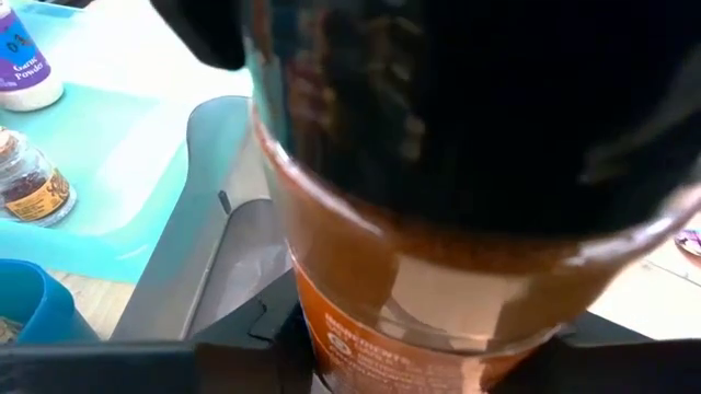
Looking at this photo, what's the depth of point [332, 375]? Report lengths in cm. Looking through the camera, point [332, 375] is about 7.2 cm away.
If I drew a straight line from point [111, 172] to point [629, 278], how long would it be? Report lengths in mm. The direct distance between point [111, 172] and point [629, 278] works out to 378 mm.
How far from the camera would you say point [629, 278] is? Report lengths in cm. The camera is separated from point [629, 278] by 24.2 cm.
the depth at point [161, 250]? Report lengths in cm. The estimated depth of point [161, 250] from the camera is 19.3 cm.
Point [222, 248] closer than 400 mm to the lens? yes
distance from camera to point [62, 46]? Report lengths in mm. The range from the camera to point [62, 46] is 292 mm.
